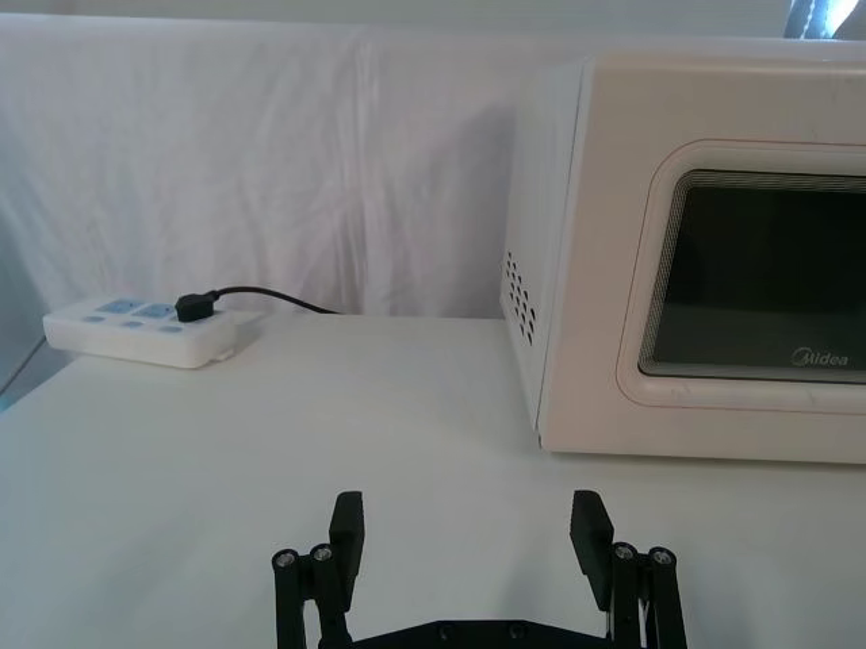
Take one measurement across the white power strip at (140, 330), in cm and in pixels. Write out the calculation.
Physical size ≈ 17.9 cm
Edges: (43, 318), (234, 343)
Size in the image = √((234 − 43)² + (343 − 318)²) = 193 px
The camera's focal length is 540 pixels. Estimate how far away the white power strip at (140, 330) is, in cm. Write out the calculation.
Distance = focal length × physical size ÷ size in the image = 540 × 17.9 ÷ 193 = 50.1 cm
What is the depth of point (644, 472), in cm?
36.0
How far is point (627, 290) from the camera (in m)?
0.311
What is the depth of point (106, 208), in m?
0.655
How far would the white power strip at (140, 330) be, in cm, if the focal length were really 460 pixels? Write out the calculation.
Distance = focal length × physical size ÷ size in the image = 460 × 17.9 ÷ 193 = 42.7 cm
